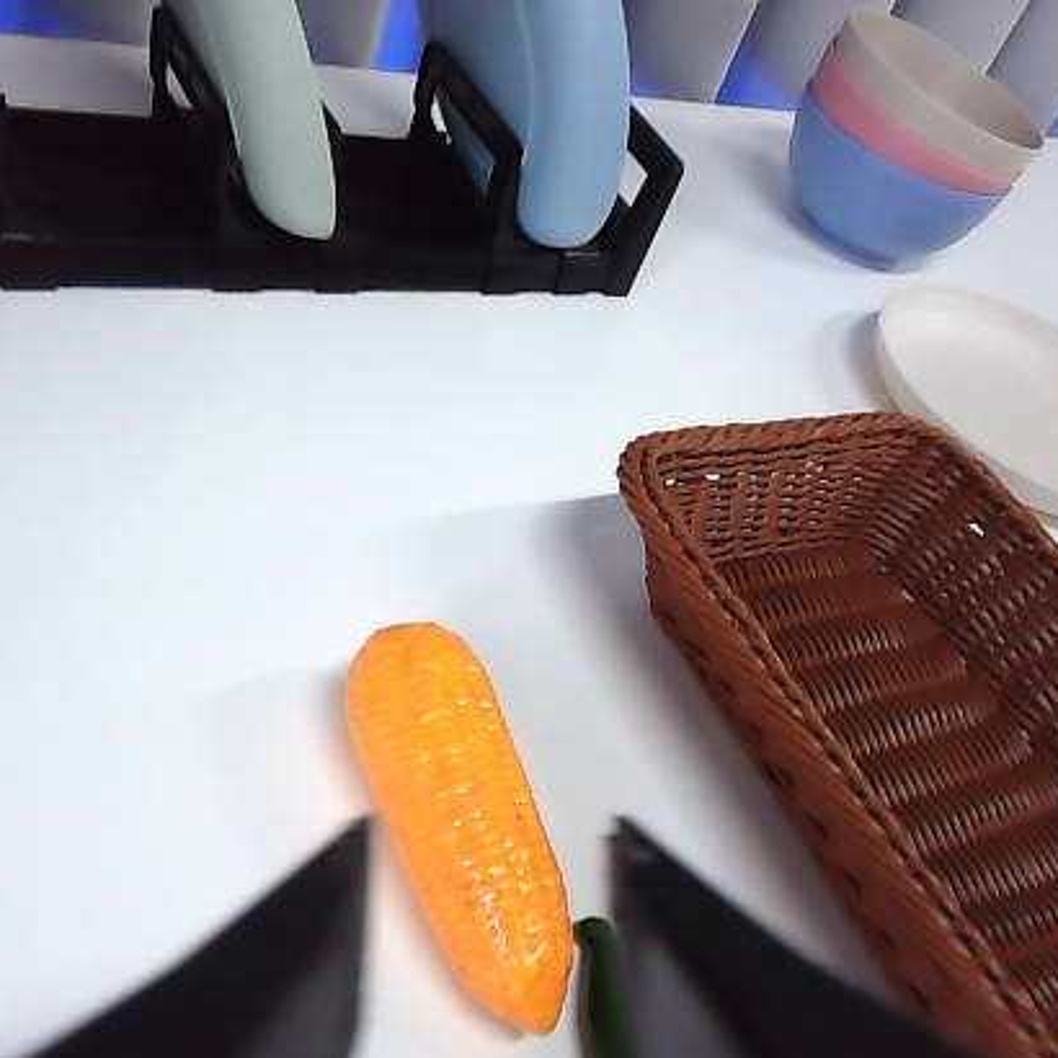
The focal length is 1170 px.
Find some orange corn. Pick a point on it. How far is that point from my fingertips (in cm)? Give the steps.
Where the fingertips would meet: pixel (491, 858), depth ≈ 13.3 cm
Orange corn: pixel (424, 710), depth ≈ 36.0 cm
Forward = object depth − fingertip depth = 36.0 − 13.3 = 22.7 cm
Right of the fingertips ≈ -2.1 cm
Down from the fingertips ≈ 0.1 cm
Distance = √(forward² + right² + down²) = √(22.7² + (-2.1)² + 0.1²) = 22.8 cm
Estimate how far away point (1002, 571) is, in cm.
49.0
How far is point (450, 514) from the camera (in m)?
0.494
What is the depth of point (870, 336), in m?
0.717
